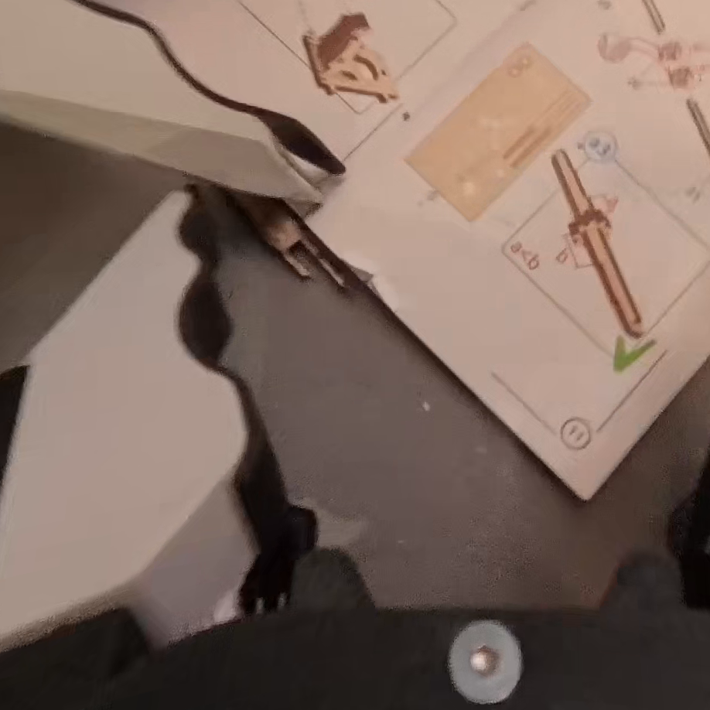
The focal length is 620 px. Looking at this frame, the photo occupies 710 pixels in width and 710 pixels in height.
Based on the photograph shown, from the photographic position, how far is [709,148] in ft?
0.41

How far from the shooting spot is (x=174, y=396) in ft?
0.28

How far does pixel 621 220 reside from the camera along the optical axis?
0.13 m

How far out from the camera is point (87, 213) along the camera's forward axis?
15.9 cm

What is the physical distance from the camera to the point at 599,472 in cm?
13.6

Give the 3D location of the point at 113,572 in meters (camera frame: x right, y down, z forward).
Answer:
(-0.021, 0.018, 0.071)

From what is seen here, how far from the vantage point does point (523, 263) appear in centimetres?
13.7

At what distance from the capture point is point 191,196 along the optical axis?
0.12 meters

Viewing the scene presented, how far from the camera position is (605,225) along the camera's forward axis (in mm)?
133

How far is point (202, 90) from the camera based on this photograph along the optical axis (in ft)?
0.38
